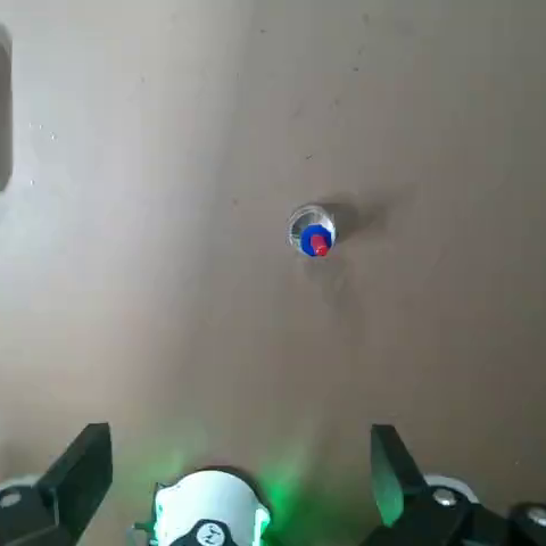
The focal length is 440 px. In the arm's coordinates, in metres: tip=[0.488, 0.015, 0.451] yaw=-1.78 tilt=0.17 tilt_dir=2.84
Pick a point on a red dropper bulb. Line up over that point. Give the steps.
Red dropper bulb: pixel (319, 243)
Going straight down, the gripper lands at: (268, 220)
Gap right in the image ≈ 0.058 m
Gap up in the image ≈ -0.007 m
Image right, in the arm's axes = (cos(yaw), sin(yaw)) = (cos(-1.78), sin(-1.78)) = (-0.208, -0.978)
Image up, in the arm's axes = (-sin(yaw), cos(yaw)) = (0.978, -0.208)
Move = gap right · image right + gap up · image up = 0.058 · (-0.208, -0.978) + (-0.007) · (0.978, -0.208) = (-0.019, -0.055) m
New position = tip + move = (0.488, 0.015) + (-0.019, -0.055) = (0.469, -0.040) m
Length of the move = √((-0.019)² + (-0.055)²) = 0.058 m
Already lined up (within 0.02 m)? 0.058 ≥ 0.02, so no
